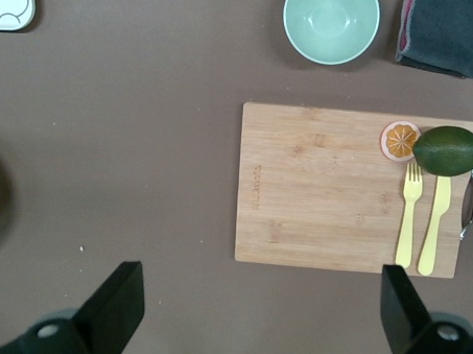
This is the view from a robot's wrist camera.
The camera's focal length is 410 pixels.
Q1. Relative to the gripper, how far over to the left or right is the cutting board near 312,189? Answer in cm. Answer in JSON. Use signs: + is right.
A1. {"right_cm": 4.3}

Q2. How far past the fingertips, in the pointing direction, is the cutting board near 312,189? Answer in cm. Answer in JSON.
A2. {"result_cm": 41.1}

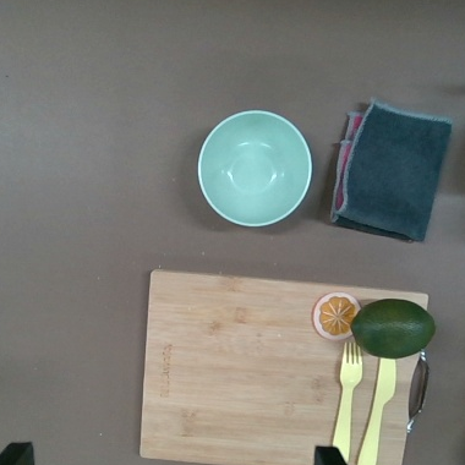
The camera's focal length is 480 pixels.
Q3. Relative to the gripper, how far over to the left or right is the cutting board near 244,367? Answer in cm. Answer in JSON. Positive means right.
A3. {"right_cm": 5.6}

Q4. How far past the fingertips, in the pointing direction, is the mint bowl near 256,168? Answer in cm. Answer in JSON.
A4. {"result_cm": 39.5}

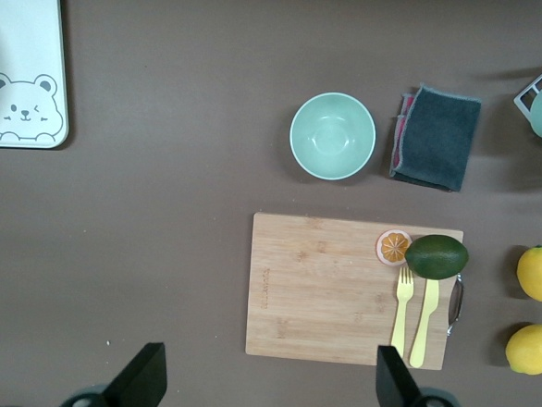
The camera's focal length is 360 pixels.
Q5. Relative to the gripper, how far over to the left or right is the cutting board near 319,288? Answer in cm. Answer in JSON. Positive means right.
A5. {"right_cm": 4.9}

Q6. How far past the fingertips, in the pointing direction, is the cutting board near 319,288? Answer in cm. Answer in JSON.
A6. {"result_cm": 40.3}

